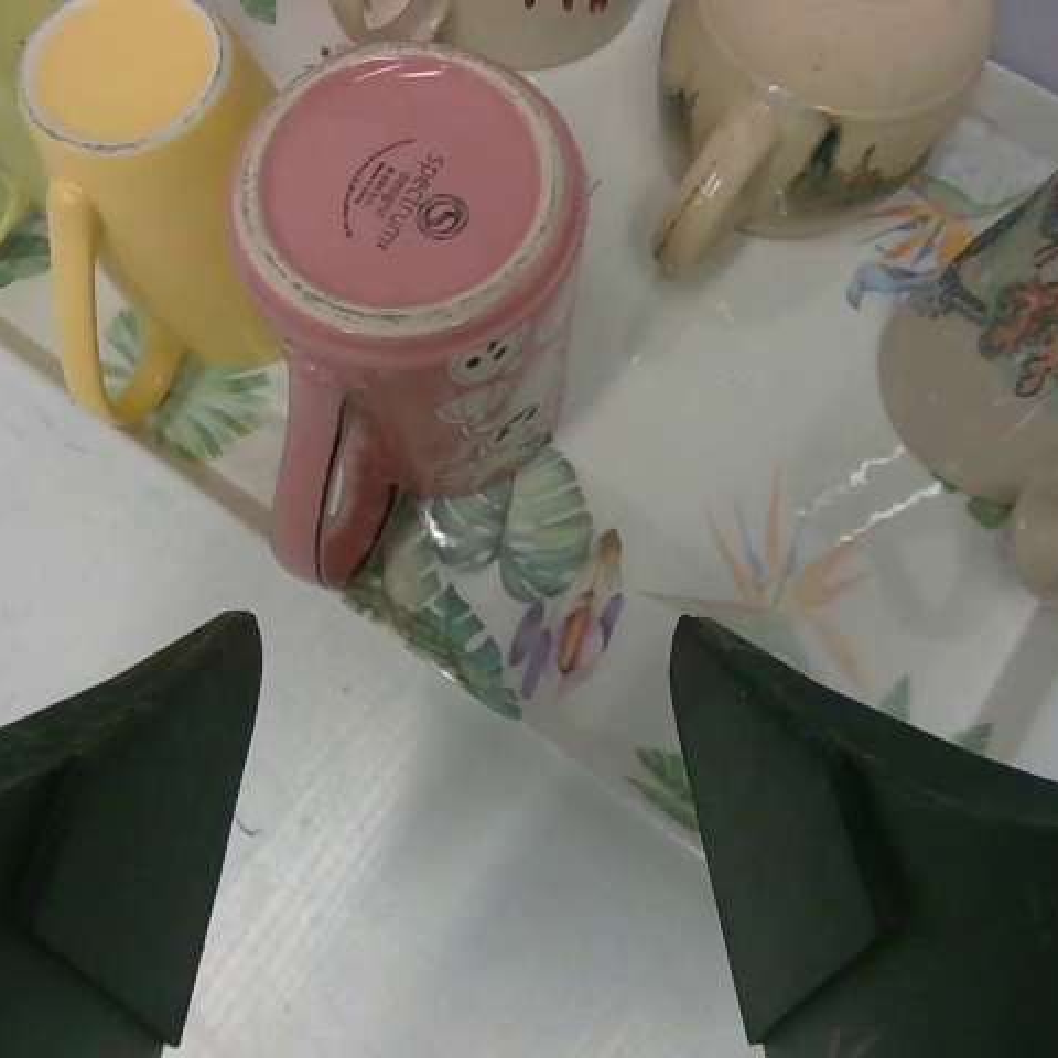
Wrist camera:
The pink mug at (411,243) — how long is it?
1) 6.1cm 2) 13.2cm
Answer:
2) 13.2cm
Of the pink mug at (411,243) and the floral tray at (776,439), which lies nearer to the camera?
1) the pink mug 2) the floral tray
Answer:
1) the pink mug
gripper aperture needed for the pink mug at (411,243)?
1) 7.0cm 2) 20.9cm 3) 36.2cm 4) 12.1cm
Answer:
1) 7.0cm
